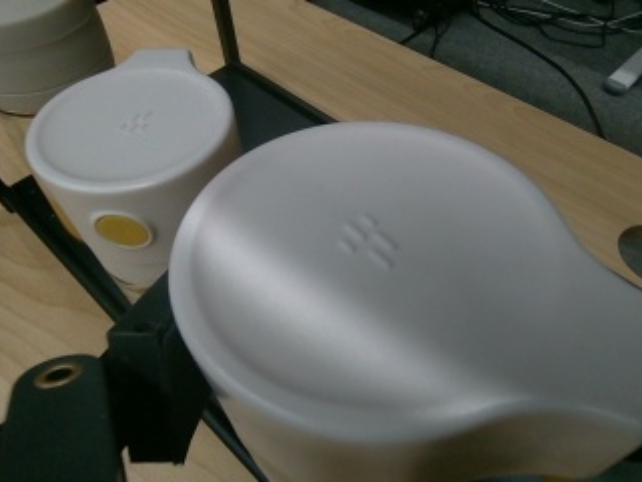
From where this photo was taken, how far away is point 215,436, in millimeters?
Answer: 214 millimeters or so.
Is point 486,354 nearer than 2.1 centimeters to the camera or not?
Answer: no
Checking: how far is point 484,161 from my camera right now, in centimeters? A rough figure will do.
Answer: Its depth is about 7 centimeters.
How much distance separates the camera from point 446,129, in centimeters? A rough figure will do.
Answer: It's about 34 centimeters away.
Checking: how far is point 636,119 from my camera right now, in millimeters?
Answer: Somewhere near 1290 millimeters.
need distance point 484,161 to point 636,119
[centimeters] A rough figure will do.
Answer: Roughly 159 centimeters in a straight line.
